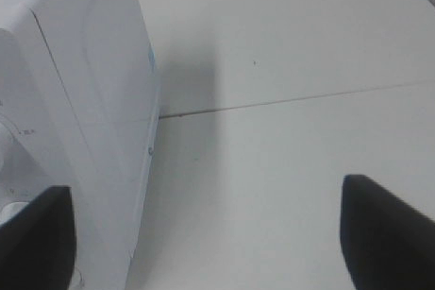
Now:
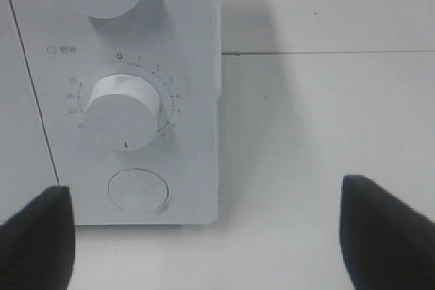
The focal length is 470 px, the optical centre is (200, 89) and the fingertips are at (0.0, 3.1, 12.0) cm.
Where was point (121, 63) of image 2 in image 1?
[14, 195]
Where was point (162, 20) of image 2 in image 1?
[34, 166]
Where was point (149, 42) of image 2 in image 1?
[30, 180]
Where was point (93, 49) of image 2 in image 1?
out of view
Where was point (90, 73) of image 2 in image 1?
out of view
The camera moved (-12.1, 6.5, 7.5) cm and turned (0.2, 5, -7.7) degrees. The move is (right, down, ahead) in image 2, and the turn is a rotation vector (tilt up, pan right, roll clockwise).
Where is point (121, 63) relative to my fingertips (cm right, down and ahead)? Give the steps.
Match in image 1: (14, 195)
Lens distortion: small
With the camera's turn undone = (14, 195) rotated by (-0.2, -5, 7.7) degrees = (-49, 171)
Disparity in x = -49 - 121 = -170 px
Pixels from centre = -49 - 200 = -249 px
Depth = (focal length * move right - pixels from centre * move ahead) / disparity = (470 * (-12.1) - (-249) * 7.5) / (-170) = (-5687 - (-1867.5)) / (-170) = -3819.5 / (-170) = 22.5 cm
Right of the camera = (x - centre x) * depth / focal length = (121 - 200) * 22.5 / 470 = -3.8 cm
Down from the camera = (y - centre y) * depth / focal length = (63 - 89) * 22.5 / 470 = -1.2 cm
From the fingertips = (right, down, depth) - fingertips = (-3.8, -1.2, 22.5) - (0.0, 3.1, 12.0) = (-3.8, -4.3, 10.5) cm
If I closed now, would that point be between the fingertips? no
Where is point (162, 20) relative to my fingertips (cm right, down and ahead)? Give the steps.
Match in image 1: (34, 166)
Lens distortion: small
With the camera's turn undone = (34, 166) rotated by (-0.2, -5, 7.7) degrees = (-23, 144)
Disparity in x = -23 - 162 = -185 px
Pixels from centre = -23 - 200 = -223 px
Depth = (focal length * move right - pixels from centre * move ahead) / disparity = (470 * (-12.1) - (-223) * 7.5) / (-185) = (-5687 - (-1672.5)) / (-185) = -4014.5 / (-185) = 21.7 cm
Right of the camera = (x - centre x) * depth / focal length = (162 - 200) * 21.7 / 470 = -1.8 cm
Down from the camera = (y - centre y) * depth / focal length = (20 - 89) * 21.7 / 470 = -3.2 cm
From the fingertips = (right, down, depth) - fingertips = (-1.8, -3.2, 21.7) - (0.0, 3.1, 12.0) = (-1.8, -6.3, 9.7) cm
If I closed now, would that point be between the fingertips? no
